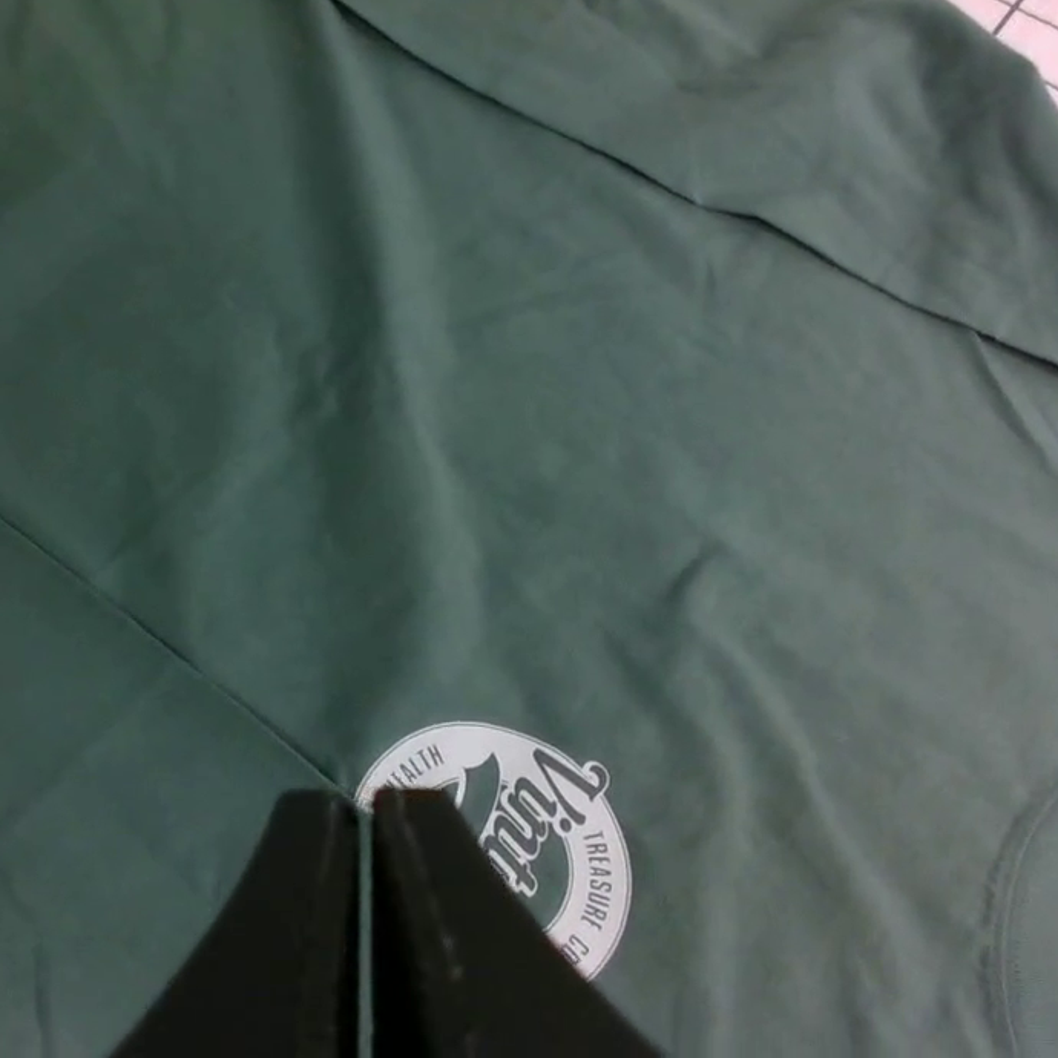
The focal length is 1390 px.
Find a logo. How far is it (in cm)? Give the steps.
Location: (529, 795)
Endpoints: (412, 733), (629, 898)
Size in the image = √((629 - 412)² + (898 - 733)²) = 273 px
Physical size ≈ 7.3 cm
Distance from the camera = focal length · physical size / size in the image = 1390 · 7.3 / 273 = 37.2 cm
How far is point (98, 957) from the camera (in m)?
0.351
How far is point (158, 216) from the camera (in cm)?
48.9
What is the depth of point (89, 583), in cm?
40.6
